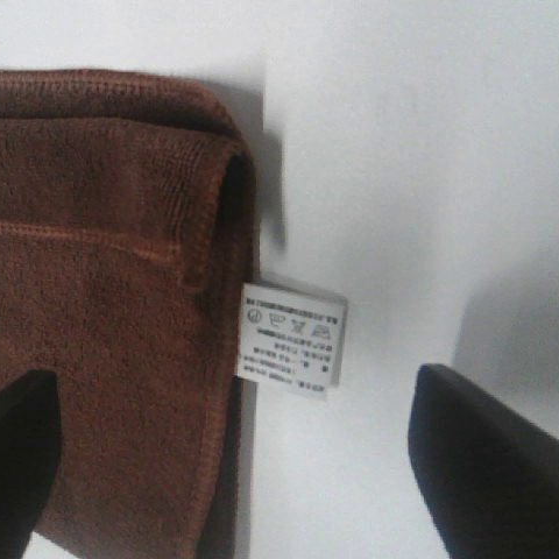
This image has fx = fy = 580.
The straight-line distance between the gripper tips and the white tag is 25 mm.
